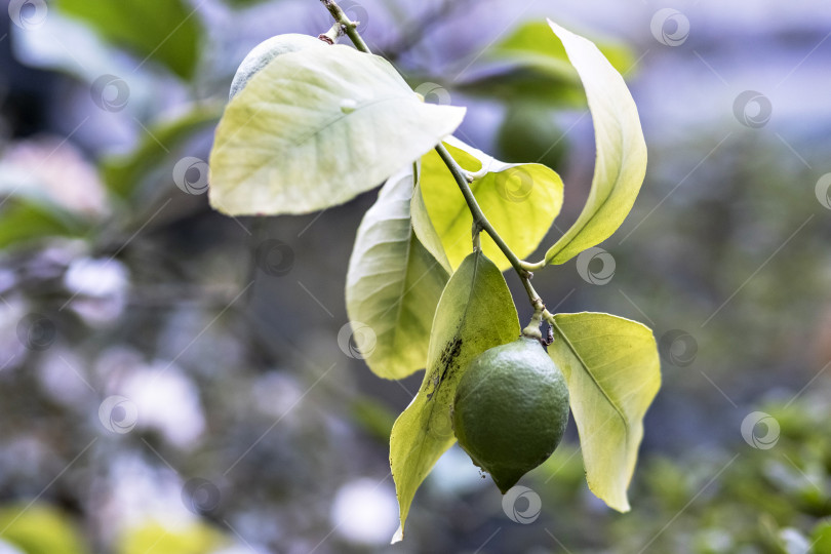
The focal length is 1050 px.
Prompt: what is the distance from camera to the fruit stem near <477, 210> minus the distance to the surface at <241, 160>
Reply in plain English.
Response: The camera's distance to the fruit stem near <477, 210> is greater than its distance to the surface at <241, 160> by 50 millimetres.

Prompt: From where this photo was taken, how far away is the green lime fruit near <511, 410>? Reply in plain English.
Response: The green lime fruit near <511, 410> is at a depth of 320 millimetres.

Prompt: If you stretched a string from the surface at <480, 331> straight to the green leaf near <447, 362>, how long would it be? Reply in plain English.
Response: Straight-line distance, the surface at <480, 331> to the green leaf near <447, 362>: 15 millimetres.

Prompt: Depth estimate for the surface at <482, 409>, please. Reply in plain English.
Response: The scene depth at the surface at <482, 409> is 321 millimetres.

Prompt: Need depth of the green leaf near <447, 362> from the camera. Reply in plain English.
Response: The z-distance from the camera to the green leaf near <447, 362> is 343 millimetres.

